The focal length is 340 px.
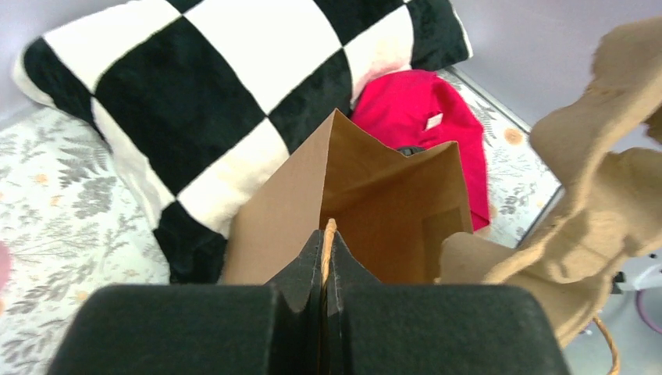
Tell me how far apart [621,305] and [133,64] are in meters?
0.791

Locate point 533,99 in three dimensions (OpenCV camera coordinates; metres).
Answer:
(0.414, -0.188, 0.685)

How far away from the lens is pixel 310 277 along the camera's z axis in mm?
90

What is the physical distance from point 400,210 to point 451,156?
60 millimetres

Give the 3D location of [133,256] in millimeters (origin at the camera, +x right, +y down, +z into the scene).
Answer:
(-285, 94, 476)

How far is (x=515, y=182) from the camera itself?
24.28 inches

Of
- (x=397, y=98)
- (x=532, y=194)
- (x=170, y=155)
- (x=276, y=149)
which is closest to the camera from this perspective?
(x=170, y=155)

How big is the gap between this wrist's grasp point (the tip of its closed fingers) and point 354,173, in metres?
0.131

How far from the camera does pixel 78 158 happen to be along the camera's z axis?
51.7 cm

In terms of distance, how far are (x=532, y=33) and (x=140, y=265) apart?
0.762m

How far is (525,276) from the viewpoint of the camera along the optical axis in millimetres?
157

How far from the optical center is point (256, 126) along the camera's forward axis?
0.414m

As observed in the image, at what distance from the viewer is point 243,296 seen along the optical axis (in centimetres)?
3.4

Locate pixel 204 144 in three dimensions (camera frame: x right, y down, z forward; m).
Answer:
(-0.148, -0.054, 0.386)

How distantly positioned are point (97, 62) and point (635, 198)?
499mm

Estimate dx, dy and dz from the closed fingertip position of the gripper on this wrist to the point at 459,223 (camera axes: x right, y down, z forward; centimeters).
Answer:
(9.5, 0.5, 9.5)

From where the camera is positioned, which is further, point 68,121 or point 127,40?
point 68,121

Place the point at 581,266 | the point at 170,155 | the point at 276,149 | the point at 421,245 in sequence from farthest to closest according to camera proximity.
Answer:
1. the point at 276,149
2. the point at 170,155
3. the point at 421,245
4. the point at 581,266

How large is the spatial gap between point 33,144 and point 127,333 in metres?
0.663

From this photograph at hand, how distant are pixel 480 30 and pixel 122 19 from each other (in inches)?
24.50

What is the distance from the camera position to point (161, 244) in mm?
457

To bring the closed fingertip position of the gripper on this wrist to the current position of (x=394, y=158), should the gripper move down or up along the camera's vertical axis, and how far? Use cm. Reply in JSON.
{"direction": "up", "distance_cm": 4.4}

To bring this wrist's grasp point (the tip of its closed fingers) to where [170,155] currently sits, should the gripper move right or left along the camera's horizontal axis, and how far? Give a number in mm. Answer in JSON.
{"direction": "left", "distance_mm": 182}

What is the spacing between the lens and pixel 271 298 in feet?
0.121

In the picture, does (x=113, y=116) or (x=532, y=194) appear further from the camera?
(x=532, y=194)

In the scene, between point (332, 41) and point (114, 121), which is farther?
point (332, 41)

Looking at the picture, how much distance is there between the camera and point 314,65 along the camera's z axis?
0.445 meters
